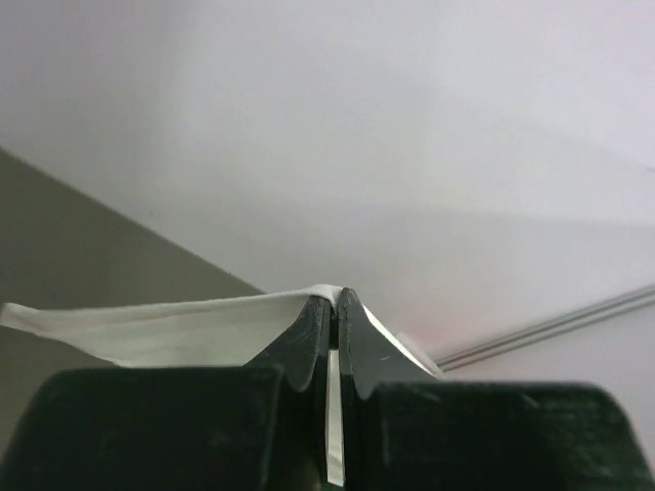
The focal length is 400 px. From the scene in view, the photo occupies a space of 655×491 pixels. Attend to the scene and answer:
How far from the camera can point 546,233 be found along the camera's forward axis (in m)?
0.716

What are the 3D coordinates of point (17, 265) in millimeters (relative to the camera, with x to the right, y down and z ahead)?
(-415, 25, 521)

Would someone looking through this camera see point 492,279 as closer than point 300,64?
No

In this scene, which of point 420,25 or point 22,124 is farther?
point 22,124

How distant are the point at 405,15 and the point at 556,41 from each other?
0.180 meters

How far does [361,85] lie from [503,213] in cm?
34.1

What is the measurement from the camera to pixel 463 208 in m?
0.667

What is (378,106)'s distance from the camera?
52.3 cm

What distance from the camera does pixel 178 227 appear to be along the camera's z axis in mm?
704

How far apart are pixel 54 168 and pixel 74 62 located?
0.195 meters

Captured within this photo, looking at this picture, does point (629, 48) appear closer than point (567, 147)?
Yes

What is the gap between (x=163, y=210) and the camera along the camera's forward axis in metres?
0.670

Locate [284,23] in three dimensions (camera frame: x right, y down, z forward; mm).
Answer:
(-54, -250, 444)

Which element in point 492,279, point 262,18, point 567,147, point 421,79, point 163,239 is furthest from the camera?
point 492,279

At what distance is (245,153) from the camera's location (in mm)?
583

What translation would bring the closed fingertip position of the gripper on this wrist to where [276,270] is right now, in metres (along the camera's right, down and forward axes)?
(-0.113, 0.030, 0.654)

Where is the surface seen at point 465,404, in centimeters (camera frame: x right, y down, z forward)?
(1.1, 1.3, 3.2)

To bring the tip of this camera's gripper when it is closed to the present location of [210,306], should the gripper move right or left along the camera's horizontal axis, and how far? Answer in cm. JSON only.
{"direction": "left", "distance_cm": 5.4}

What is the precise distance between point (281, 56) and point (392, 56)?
0.431ft

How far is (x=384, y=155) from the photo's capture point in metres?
0.584

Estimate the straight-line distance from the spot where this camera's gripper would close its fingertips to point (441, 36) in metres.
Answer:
0.418

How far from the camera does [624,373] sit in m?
0.863

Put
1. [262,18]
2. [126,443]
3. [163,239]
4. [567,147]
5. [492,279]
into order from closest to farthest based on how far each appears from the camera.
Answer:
[126,443] → [262,18] → [567,147] → [163,239] → [492,279]

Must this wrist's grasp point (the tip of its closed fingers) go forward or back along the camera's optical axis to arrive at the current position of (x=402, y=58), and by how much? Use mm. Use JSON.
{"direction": "forward", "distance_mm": 324}

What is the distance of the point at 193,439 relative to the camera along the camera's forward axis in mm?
31

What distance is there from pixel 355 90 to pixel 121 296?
0.459 meters

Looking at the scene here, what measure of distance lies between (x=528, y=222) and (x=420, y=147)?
0.880 feet
